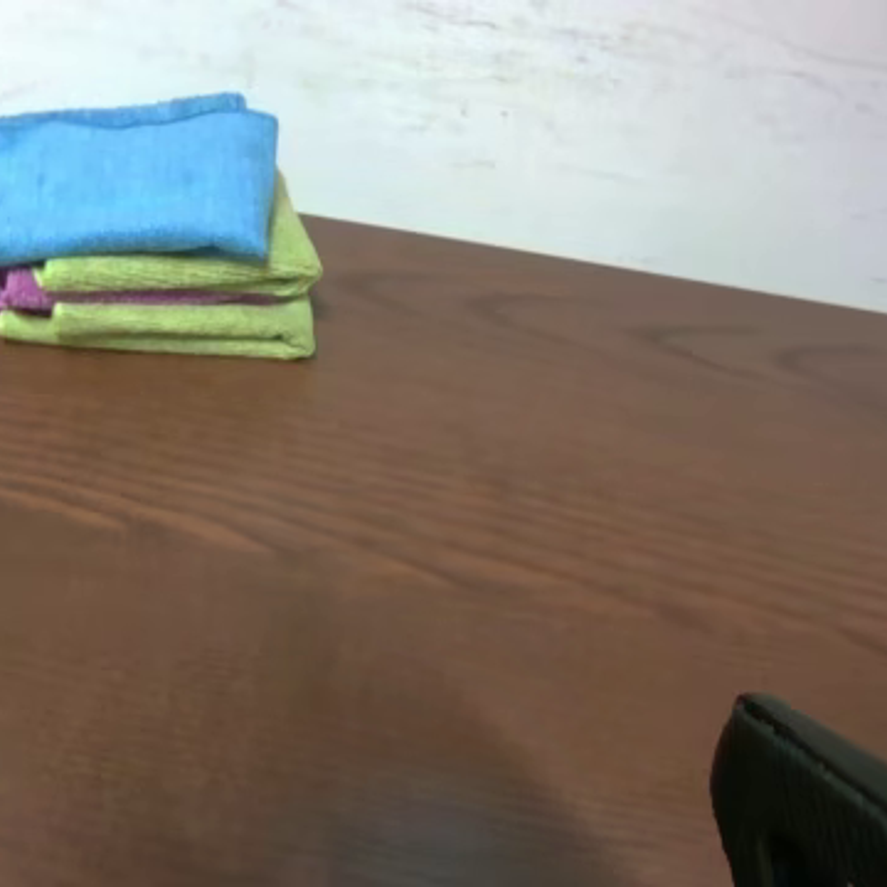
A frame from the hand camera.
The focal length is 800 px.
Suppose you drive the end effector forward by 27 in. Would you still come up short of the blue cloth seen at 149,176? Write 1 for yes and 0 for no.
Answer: 0
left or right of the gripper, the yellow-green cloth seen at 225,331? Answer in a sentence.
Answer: To reach the yellow-green cloth seen at 225,331, the hand has to go left.
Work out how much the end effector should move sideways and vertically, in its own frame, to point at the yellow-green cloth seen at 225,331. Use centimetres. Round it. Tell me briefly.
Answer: Go 6 cm left and 6 cm down.
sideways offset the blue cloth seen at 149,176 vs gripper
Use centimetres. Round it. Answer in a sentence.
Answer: Relative to the jaws, the side-to-side position of the blue cloth seen at 149,176 is 10 cm left.
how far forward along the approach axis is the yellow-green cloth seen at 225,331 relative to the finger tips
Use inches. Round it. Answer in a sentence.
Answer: Counting only the direction the gripper points, the yellow-green cloth seen at 225,331 is ahead of the jaw tips by 13 in.
